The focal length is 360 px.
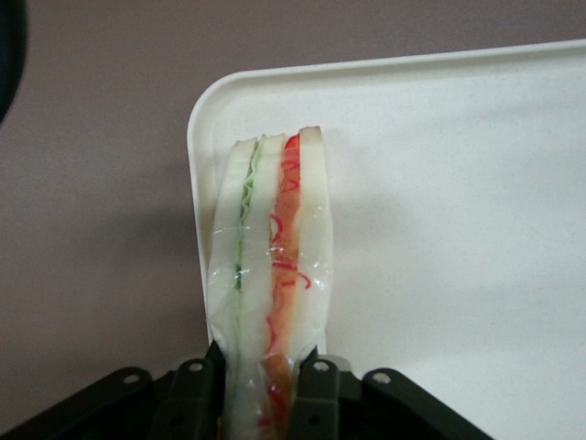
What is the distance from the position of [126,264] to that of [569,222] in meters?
0.254

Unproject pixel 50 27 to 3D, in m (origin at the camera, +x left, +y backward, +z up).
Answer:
(0.140, -0.203, 0.113)

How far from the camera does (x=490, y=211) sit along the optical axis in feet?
0.630

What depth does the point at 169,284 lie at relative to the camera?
0.718 ft

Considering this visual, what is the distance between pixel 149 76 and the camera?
201 millimetres

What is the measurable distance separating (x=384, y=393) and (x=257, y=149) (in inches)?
4.44

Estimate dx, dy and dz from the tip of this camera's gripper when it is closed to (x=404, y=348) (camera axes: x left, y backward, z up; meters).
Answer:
(-0.076, -0.044, -0.020)

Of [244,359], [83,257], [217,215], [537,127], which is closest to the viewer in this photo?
[244,359]

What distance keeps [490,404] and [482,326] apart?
0.159ft

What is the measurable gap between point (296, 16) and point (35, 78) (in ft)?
0.514

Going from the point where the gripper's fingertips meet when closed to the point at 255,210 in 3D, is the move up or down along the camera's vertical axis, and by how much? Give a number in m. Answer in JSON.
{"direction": "up", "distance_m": 0.058}

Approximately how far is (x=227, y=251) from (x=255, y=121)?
89 mm

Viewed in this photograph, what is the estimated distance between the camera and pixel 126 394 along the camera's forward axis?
0.333ft

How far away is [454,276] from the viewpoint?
0.651ft

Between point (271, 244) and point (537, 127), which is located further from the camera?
point (537, 127)

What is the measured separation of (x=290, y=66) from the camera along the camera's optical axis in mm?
194

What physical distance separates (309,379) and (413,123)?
143mm

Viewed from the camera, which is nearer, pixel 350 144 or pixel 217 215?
pixel 217 215

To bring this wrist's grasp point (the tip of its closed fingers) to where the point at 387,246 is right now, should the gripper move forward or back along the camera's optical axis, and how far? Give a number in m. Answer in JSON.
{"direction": "forward", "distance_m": 0.036}

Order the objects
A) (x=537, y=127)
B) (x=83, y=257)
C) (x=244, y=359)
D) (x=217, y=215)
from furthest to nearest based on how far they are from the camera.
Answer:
(x=83, y=257)
(x=537, y=127)
(x=217, y=215)
(x=244, y=359)

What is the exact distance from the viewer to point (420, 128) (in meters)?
0.190

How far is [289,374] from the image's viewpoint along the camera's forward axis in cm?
11.8

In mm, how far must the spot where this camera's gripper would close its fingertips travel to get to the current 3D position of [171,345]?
94

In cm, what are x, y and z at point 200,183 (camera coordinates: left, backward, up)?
(5.4, -20.2, 2.3)

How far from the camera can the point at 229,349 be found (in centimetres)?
12.6

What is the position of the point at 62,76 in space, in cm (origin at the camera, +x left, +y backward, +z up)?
(13.6, -20.6, 8.7)
